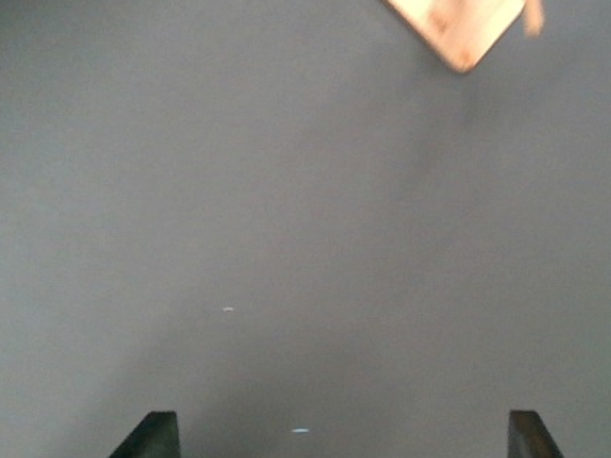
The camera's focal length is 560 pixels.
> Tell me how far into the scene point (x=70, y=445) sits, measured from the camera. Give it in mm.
571 millimeters
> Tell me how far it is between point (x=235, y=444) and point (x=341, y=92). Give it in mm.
369 millimeters
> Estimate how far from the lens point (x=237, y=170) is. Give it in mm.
529 millimeters
